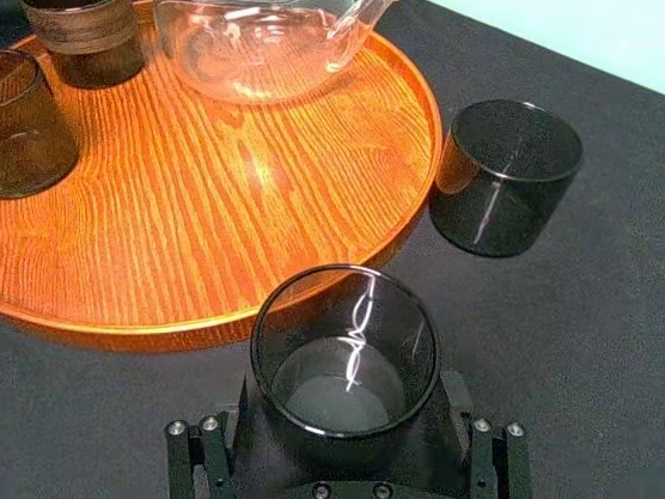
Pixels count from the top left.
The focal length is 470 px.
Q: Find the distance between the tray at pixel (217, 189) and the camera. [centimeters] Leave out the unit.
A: 28.2
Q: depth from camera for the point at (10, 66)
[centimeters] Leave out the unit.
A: 27.3
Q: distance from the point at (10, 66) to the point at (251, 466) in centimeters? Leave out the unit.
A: 26.5
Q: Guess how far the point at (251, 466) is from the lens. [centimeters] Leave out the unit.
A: 19.0
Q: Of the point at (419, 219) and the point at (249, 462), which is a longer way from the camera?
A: point at (419, 219)
